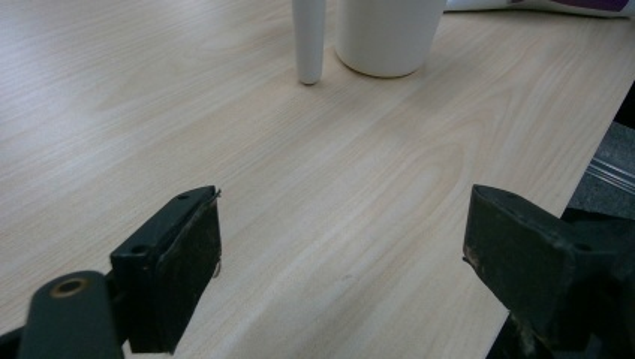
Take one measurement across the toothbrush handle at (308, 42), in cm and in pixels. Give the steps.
True span ≈ 1.7 cm
Edges: (295, 42), (322, 42)
Span in pixels = 322 - 295 = 27 px
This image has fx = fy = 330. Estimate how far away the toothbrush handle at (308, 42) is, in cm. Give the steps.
Depth = focal length × true span / span in pixels = 330 × 1.7 / 27 = 20.8 cm
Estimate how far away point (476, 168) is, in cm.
18.3
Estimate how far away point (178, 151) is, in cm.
18.4
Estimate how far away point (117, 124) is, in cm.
19.7
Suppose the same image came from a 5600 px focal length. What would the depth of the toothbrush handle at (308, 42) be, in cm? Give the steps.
Depth = focal length × true span / span in pixels = 5600 × 1.7 / 27 = 352.6 cm
